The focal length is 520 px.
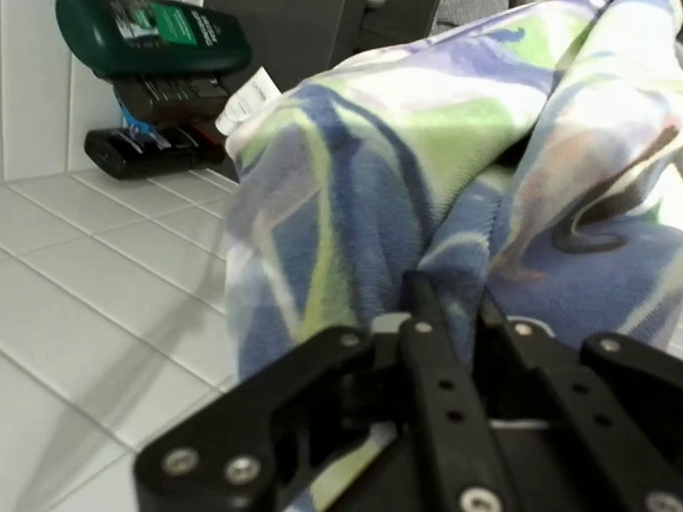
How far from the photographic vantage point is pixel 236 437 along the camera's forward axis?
0.292ft

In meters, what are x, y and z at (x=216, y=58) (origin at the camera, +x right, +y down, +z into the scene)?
(-0.149, -0.237, 0.630)

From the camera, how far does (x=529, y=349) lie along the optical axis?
0.385 ft

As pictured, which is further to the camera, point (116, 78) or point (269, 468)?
point (116, 78)

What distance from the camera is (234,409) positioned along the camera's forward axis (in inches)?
3.77

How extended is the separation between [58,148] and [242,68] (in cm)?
24.4

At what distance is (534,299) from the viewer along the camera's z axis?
156 millimetres

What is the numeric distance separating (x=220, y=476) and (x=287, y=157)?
0.102 m

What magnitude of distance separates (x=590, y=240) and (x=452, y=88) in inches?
2.55

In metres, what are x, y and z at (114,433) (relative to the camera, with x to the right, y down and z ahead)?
(-0.141, 0.110, 0.327)

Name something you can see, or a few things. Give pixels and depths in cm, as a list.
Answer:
- towel (367, 185): 15.4 cm

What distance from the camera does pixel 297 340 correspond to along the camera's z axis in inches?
6.07

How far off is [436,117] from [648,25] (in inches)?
3.22

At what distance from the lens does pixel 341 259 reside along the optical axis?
0.153 m

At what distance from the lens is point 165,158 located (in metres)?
0.653

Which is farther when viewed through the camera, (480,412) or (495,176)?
(495,176)

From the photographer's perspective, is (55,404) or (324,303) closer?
(324,303)

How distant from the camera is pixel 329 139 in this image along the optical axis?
0.517ft
